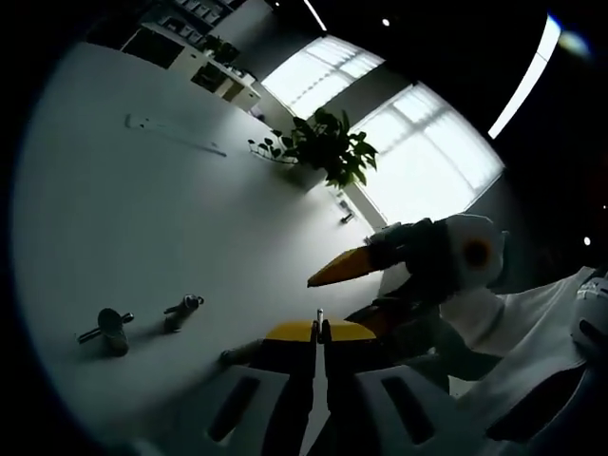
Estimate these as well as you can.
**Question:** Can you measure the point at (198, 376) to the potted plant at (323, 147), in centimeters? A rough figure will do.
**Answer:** 78 cm

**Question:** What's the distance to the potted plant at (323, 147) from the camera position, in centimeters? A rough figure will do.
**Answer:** 74 cm

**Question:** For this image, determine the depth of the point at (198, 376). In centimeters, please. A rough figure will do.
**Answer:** 13 cm

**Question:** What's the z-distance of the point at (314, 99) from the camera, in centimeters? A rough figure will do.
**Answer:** 274 cm

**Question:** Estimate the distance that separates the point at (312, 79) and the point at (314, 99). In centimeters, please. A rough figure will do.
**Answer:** 51 cm

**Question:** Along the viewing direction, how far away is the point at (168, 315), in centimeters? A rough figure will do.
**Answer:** 15 cm

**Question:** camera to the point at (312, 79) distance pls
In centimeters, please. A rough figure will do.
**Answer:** 276 cm

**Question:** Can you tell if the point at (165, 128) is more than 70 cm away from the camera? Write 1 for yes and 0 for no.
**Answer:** 0

